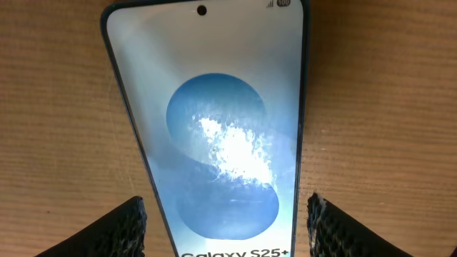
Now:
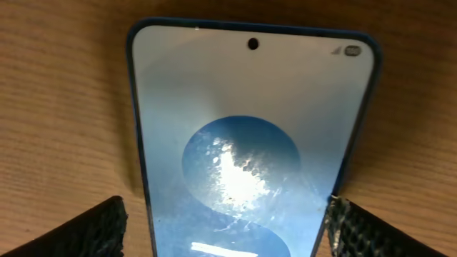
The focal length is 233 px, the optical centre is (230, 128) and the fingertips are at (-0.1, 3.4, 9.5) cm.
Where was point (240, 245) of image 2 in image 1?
[232, 192]
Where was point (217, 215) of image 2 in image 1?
[206, 168]
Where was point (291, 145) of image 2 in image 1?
[253, 92]
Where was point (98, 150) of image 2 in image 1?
[96, 130]
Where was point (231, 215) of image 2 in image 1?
[218, 165]
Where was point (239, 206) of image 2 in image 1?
[223, 156]
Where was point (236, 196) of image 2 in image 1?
[218, 147]
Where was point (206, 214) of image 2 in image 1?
[196, 168]
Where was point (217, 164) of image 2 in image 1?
[196, 120]
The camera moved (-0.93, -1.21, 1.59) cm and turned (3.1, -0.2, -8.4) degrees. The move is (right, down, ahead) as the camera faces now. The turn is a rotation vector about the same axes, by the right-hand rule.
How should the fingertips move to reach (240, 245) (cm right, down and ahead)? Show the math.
Same point in image 1: (232, 192)
Lens distortion: small
Corrected for the turn = (232, 192) rotated by (-3.1, 0.2, 8.4) degrees = (222, 205)
Parallax in y = 205 − 245 = -40 px
Pixels from centre = 205 − 128 = 77 px
Depth = (focal length × move down − pixels from centre × move ahead) ÷ parallax = (233 × (-1.21) − 77 × 1.59) ÷ (-40) = (-281.93 − 122.43) ÷ (-40) = -404.36 ÷ (-40) = 10.1 cm
Right of the camera = (x − centre x) × depth ÷ focal length = (240 − 230) × 10.1 ÷ 233 = 0.4 cm
Down from the camera = (y − centre y) × depth ÷ focal length = (245 − 128) × 10.1 ÷ 233 = 5.1 cm
From the fingertips = (right, down, depth) − fingertips = (0.4, 5.1, 10.1) − (-0.1, 3.4, 9.5) = (0.5, 1.7, 0.6) cm
Would closing now pinch that exact spot? maybe
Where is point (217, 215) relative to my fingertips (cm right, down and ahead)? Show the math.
Same point in image 1: (206, 168)
Lens distortion: small
Corrected for the turn = (206, 168) rotated by (-3.1, 0.2, 8.4) degrees = (200, 177)
Parallax in y = 177 − 215 = -38 px
Pixels from centre = 177 − 128 = 49 px
Depth = (focal length × move down − pixels from centre × move ahead) ÷ parallax = (233 × (-1.21) − 49 × 1.59) ÷ (-38) = (-281.93 − 77.91) ÷ (-38) = -359.84 ÷ (-38) = 9.5 cm
Right of the camera = (x − centre x) × depth ÷ focal length = (217 − 230) × 9.5 ÷ 233 = -0.5 cm
Down from the camera = (y − centre y) × depth ÷ focal length = (215 − 128) × 9.5 ÷ 233 = 3.5 cm
From the fingertips = (right, down, depth) − fingertips = (-0.5, 3.5, 9.5) − (-0.1, 3.4, 9.5) = (-0.4, 0.1, 0.0) cm
Would closing now pinch that exact spot? yes
